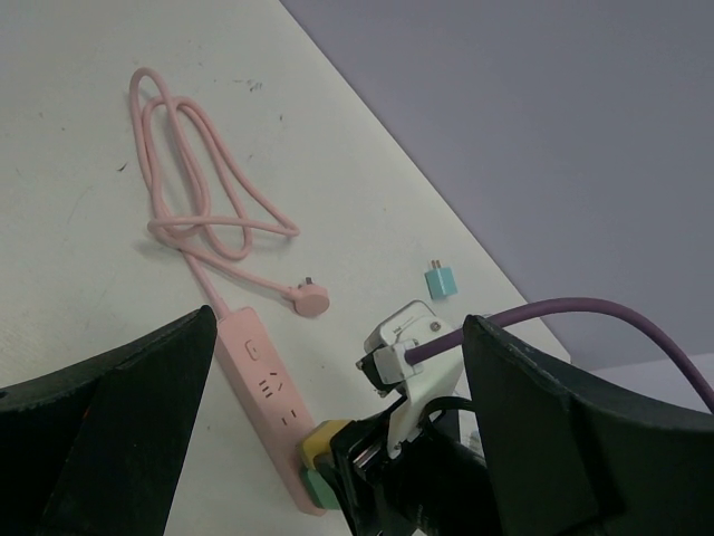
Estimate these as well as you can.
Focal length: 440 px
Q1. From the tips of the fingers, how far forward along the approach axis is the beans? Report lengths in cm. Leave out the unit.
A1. not in frame

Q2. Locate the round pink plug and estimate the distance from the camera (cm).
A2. <309, 297>, 46.2 cm

